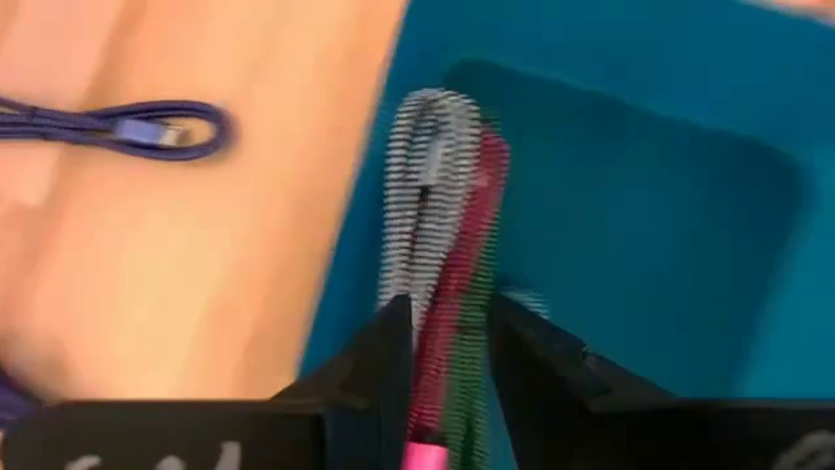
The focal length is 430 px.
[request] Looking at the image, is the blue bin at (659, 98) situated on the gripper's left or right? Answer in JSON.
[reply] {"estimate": "right"}
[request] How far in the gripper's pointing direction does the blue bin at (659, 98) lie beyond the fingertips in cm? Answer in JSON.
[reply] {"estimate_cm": 9.2}
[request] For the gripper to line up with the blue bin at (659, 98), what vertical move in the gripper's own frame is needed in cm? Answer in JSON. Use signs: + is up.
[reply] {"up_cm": 4.8}
